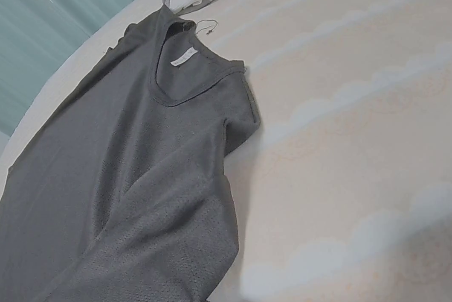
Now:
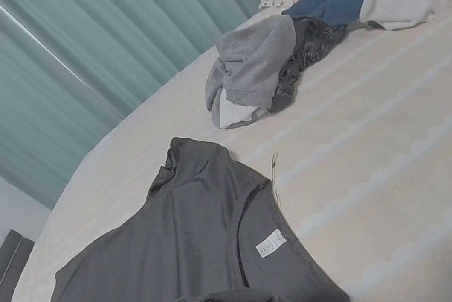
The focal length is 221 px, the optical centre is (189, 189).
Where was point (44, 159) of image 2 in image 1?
[9, 87]
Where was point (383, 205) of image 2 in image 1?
[326, 47]
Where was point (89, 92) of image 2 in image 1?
[56, 10]
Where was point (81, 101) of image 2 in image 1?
[47, 20]
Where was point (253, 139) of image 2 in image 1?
[199, 17]
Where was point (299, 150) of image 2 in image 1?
[242, 16]
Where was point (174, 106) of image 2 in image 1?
[137, 12]
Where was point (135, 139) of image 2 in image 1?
[94, 49]
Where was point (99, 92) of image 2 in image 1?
[67, 11]
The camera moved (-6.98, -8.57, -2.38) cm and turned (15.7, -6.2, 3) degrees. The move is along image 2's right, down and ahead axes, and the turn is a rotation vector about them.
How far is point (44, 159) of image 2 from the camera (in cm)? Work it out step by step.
In image 1: (9, 87)
Lens distortion: too large to triangulate
Estimated depth ≈ 200.4 cm
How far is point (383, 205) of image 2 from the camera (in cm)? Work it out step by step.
In image 1: (326, 47)
Lens distortion: too large to triangulate
Estimated depth ≈ 16.4 cm
